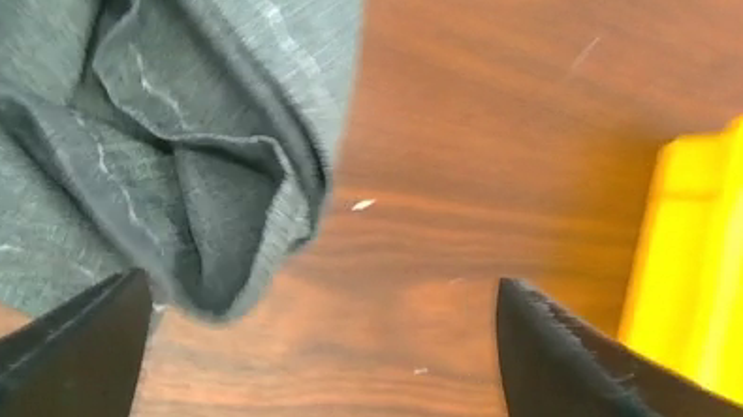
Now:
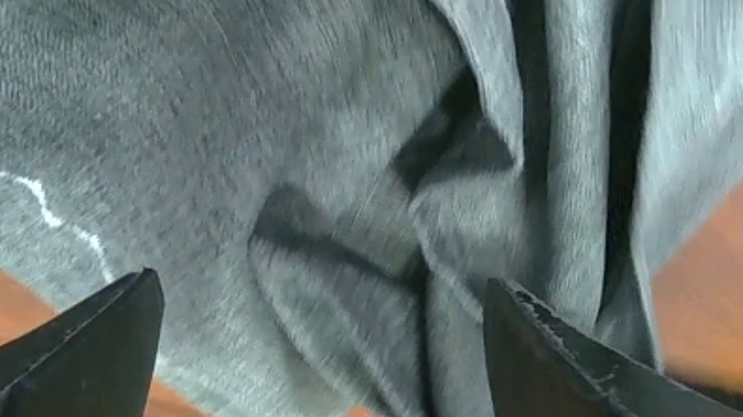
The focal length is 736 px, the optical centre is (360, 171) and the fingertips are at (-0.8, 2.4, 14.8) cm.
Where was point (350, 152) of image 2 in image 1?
[42, 44]
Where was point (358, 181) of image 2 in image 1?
[61, 65]
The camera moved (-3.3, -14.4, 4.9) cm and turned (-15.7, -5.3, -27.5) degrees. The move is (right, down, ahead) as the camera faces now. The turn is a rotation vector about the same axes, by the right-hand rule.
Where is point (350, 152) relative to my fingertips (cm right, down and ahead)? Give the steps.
Same point in image 1: (42, 44)
Lens distortion: small
Corrected for the turn = (42, 44) rotated by (15.7, 5.3, 27.5) degrees = (237, -298)
Shift in y = -298 - 152 = -450 px
Pixels from centre = -298 - 171 = -469 px
Depth = (focal length × move down - pixels from centre × move ahead) / shift = (736 × (-14.4) - (-469) × 4.9) / (-450) = (-10598.4 - (-2298.1)) / (-450) = -8300.3 / (-450) = 18.4 cm
Right of the camera = (x - centre x) × depth / focal length = (350 - 360) × 18.4 / 736 = -0.2 cm
Down from the camera = (y - centre y) × depth / focal length = (152 - 171) × 18.4 / 736 = -0.5 cm
From the fingertips = (right, down, depth) - fingertips = (-0.2, -0.5, 18.4) - (-0.8, 2.4, 14.8) = (0.6, -2.9, 3.6) cm
Would the fingertips close on that exact spot? no
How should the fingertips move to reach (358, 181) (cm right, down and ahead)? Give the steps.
Same point in image 1: (61, 65)
Lens distortion: small
Corrected for the turn = (61, 65) rotated by (15.7, 5.3, 27.5) degrees = (246, -266)
Shift in y = -266 - 181 = -447 px
Pixels from centre = -266 - 171 = -437 px
Depth = (focal length × move down - pixels from centre × move ahead) / shift = (736 × (-14.4) - (-437) × 4.9) / (-447) = (-10598.4 - (-2141.3)) / (-447) = -8457.1 / (-447) = 18.9 cm
Right of the camera = (x - centre x) × depth / focal length = (358 - 360) × 18.9 / 736 = -0.1 cm
Down from the camera = (y - centre y) × depth / focal length = (181 - 171) × 18.9 / 736 = 0.3 cm
From the fingertips = (right, down, depth) - fingertips = (-0.1, 0.3, 18.9) - (-0.8, 2.4, 14.8) = (0.7, -2.1, 4.1) cm
Would the fingertips close on that exact spot? no
